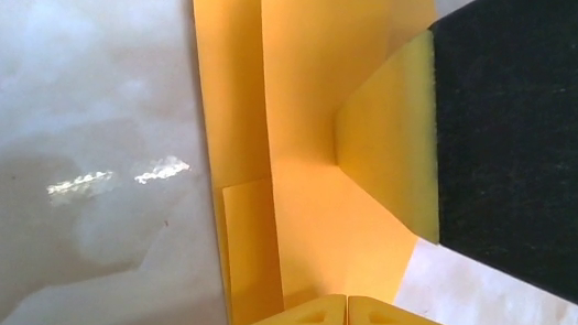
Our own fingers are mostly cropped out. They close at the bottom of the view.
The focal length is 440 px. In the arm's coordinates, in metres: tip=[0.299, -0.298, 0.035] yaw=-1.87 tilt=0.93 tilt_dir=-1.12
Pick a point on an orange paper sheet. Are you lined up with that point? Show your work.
Orange paper sheet: at (290, 54)
Spot straight below the gripper: (295, 302)
Gap right in the picture ≈ -0.009 m
Gap up in the picture ≈ 0.059 m
Picture right, in the arm's axes = (cos(yaw), sin(yaw)) = (cos(-1.87), sin(-1.87)) = (-0.295, -0.956)
Picture up, in the arm's axes = (-sin(yaw), cos(yaw)) = (0.956, -0.295)
Move = gap right * picture right + gap up * picture up = -0.009 * (-0.295, -0.956) + 0.059 * (0.956, -0.295) = (0.059, -0.009) m
Goal = tip + move = (0.299, -0.298) + (0.059, -0.009) = (0.358, -0.307) m
Distance to move = sqrt(0.059^2 + (-0.009)^2) = 0.060 m
Lined up (within 0.02 m)? 0.060 >= 0.02, so no
